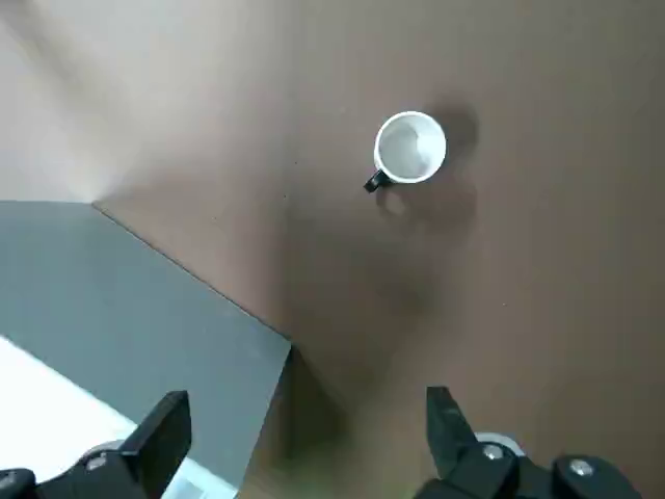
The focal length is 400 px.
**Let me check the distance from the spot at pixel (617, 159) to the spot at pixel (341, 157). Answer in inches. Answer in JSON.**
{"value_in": 16.7}

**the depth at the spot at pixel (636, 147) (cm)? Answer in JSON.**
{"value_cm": 60.8}

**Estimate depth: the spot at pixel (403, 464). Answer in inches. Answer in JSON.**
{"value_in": 26.3}

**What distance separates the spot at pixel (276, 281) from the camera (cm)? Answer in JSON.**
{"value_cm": 64.1}

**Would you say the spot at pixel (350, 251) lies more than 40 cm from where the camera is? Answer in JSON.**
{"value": true}

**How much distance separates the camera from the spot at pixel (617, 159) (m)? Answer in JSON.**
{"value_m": 0.611}

